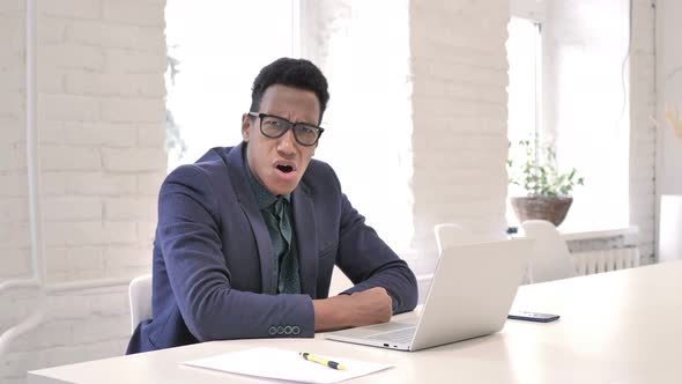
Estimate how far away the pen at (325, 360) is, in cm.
145.5
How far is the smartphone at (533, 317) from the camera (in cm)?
200.0
